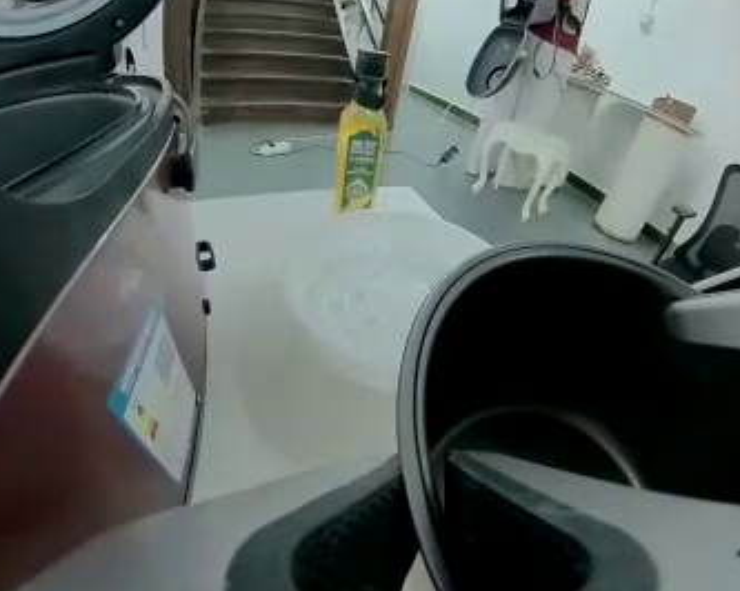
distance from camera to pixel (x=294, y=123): 2.17m
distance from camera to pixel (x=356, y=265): 0.37m
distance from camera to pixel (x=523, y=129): 1.53m
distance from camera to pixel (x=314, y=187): 1.58m
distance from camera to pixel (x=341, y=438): 0.23m
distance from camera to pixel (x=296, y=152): 1.85m
